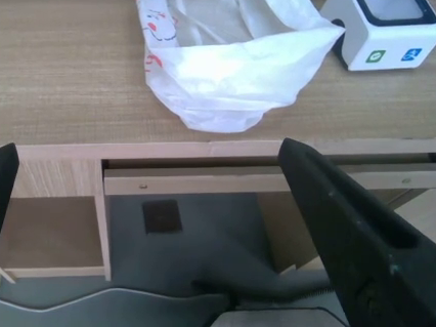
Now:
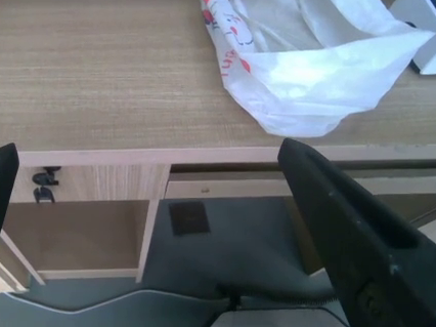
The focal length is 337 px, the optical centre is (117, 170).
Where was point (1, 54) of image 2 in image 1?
out of view
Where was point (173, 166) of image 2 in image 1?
[104, 162]
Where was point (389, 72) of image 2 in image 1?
[304, 67]
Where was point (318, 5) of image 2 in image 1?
[253, 2]
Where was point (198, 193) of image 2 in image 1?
[136, 189]
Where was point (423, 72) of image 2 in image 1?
[350, 68]
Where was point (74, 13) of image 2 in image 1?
[15, 11]
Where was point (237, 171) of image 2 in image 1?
[175, 167]
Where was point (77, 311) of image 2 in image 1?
[46, 309]
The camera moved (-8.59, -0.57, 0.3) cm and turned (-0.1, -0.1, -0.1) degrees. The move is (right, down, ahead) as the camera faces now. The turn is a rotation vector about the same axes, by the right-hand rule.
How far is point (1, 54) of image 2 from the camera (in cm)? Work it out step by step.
Same point in image 1: out of view, so can't triangulate
Depth by eye ≈ 43.5 cm
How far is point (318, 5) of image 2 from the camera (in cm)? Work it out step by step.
Same point in image 1: (253, 2)
Lens distortion: small
Without the rotation = (253, 2) rotated by (0.1, 0.1, 0.1) degrees = (254, 1)
Shift in x = 254 - 318 = -64 px
Pixels from centre = 254 - 117 = 137 px
Depth = (focal length × move right - pixels from centre × move ahead) / shift = (337 × (-8.59) - 137 × 0.3) / (-64) = (-2894.83 - 41.1) / (-64) = -2935.93 / (-64) = 45.9 cm
